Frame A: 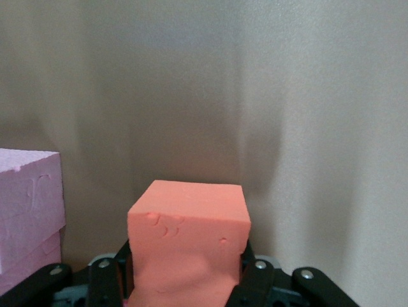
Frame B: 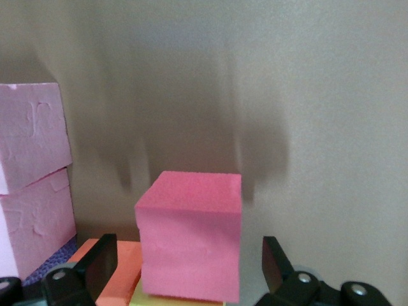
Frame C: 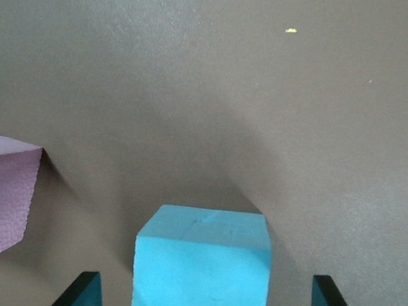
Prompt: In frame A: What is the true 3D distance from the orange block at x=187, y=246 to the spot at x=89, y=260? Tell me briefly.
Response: roughly 5.2 inches

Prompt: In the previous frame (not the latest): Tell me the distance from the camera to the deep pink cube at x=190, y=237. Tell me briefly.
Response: Somewhere near 5.3 inches.

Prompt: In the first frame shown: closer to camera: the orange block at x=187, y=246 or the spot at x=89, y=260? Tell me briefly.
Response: The orange block at x=187, y=246.

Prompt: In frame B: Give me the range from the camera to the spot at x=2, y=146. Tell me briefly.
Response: Somewhere near 5.5 inches.

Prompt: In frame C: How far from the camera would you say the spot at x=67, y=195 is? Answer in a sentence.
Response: It's 8.8 inches away.

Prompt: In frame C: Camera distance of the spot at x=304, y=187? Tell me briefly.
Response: Approximately 8.3 inches.

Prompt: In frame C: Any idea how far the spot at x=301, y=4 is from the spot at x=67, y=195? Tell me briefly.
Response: Around 7.0 inches.

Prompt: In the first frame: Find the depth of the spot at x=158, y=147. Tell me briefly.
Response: 7.1 inches.

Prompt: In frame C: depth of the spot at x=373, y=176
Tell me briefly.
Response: 8.1 inches from the camera.

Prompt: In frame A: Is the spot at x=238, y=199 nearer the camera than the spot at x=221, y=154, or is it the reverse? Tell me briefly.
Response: The spot at x=238, y=199, by the look of it.

